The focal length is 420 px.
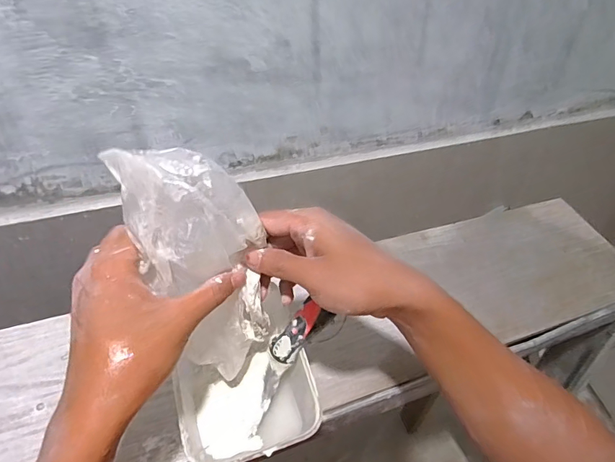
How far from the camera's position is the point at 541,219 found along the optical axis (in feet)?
2.211

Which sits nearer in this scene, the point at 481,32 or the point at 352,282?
the point at 352,282

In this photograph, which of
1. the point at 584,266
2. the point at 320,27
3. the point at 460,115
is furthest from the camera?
the point at 460,115

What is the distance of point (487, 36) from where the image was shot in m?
0.777

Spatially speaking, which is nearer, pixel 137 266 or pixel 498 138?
pixel 137 266

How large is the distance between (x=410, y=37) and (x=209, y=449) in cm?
70.0

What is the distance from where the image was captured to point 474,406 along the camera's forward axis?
33.7 cm

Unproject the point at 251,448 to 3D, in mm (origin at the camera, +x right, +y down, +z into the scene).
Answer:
(-52, 203, 399)

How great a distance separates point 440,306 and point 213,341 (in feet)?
0.629

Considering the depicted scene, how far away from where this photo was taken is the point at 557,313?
1.836 feet

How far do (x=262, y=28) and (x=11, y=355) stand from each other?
0.546 metres

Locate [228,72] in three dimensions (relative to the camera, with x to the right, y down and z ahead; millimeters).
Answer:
(-126, -256, 692)

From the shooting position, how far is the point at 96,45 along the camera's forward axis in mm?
619

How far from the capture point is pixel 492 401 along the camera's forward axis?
1.083 feet

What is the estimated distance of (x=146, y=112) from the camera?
696 millimetres

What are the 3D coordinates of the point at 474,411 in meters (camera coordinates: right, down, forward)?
(0.135, 0.146, 0.338)

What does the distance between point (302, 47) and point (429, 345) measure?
1.813 ft

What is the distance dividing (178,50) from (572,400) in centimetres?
66.5

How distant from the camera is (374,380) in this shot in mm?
474

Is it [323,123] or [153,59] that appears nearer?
[153,59]

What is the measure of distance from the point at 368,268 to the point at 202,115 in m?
0.521

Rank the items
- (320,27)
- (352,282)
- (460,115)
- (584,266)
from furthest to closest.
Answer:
(460,115), (320,27), (584,266), (352,282)

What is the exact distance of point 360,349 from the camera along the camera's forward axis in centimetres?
49.0
